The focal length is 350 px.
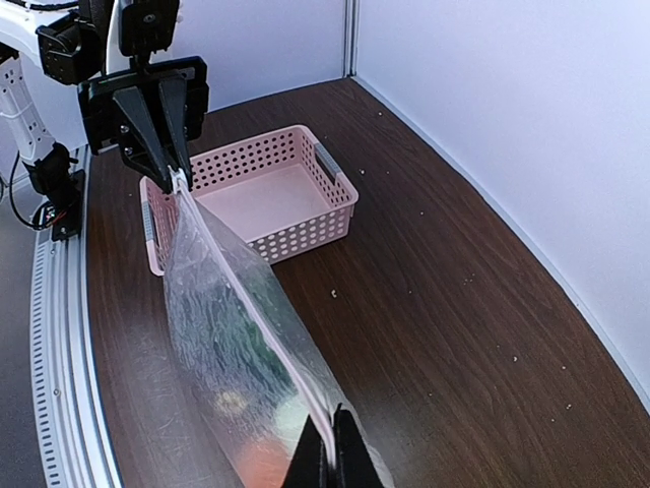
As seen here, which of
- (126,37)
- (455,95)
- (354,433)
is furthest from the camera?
(455,95)

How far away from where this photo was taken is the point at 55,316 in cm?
42.6

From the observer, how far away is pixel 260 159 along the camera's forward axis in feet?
1.927

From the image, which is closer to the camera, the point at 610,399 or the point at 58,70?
the point at 58,70

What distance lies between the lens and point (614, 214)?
377 millimetres

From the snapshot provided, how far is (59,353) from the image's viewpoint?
39.0 centimetres

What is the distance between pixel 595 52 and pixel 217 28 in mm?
737

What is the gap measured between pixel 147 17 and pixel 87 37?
14.8cm

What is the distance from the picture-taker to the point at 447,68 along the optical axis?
58.8 cm

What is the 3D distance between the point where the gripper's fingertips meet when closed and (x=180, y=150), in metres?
0.184

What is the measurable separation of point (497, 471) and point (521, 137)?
0.499m

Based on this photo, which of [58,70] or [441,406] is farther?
[441,406]

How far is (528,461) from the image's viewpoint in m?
0.325

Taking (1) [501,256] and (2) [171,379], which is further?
(1) [501,256]

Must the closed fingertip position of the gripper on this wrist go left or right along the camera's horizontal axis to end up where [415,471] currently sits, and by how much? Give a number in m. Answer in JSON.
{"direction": "right", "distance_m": 0.098}

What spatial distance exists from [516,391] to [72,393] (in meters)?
0.611

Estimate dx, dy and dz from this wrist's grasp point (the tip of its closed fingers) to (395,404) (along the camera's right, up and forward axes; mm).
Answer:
(78, -142, 290)

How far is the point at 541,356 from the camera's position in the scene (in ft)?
1.350

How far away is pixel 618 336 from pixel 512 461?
0.284 m

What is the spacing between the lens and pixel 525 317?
1.473ft

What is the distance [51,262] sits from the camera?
48.6 cm

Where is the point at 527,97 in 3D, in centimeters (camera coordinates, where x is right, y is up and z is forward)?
(31.4, 23.0, 45.2)

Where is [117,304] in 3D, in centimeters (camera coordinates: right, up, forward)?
(-32.2, -9.5, 44.9)

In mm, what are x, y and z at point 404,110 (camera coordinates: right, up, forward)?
(177, 310, 763)

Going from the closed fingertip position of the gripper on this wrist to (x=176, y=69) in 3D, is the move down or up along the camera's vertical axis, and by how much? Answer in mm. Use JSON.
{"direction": "up", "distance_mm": 184}

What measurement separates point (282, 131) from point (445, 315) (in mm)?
394

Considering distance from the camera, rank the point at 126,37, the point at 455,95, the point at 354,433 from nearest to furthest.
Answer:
the point at 354,433 → the point at 126,37 → the point at 455,95
